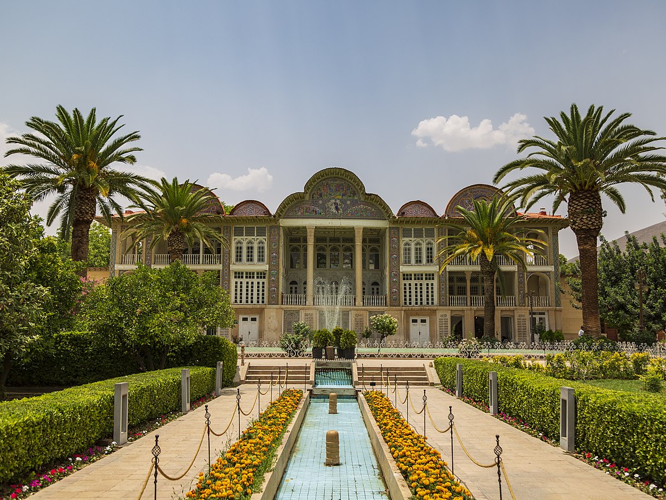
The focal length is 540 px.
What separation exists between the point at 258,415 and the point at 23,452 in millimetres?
6883

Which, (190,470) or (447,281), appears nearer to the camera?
(190,470)

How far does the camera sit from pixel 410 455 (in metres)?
8.32

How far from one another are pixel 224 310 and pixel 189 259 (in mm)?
17568

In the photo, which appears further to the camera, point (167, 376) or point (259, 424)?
point (167, 376)

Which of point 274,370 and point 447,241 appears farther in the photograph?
point 447,241

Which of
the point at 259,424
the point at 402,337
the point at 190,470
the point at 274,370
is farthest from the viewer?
the point at 402,337

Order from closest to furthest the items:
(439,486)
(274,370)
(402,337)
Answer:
1. (439,486)
2. (274,370)
3. (402,337)

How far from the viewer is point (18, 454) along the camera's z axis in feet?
24.5

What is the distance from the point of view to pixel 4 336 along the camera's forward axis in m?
12.8

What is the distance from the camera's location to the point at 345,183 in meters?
35.5

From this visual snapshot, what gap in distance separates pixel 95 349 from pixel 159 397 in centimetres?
541

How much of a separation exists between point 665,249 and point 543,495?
29299 mm

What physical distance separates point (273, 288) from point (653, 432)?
91.7 ft

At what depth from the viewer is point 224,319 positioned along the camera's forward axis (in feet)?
62.4

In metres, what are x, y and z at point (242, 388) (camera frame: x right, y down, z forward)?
(-3.36, 5.12, 19.92)

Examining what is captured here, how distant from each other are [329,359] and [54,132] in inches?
555

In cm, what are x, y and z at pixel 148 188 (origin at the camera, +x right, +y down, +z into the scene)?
(-845, -281, 2466)

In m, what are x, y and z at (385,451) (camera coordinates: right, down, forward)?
(0.90, 3.49, 9.33)

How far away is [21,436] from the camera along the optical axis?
7.55 meters

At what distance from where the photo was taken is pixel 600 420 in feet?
30.3

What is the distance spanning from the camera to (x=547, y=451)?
10.0 m

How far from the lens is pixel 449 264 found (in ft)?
115
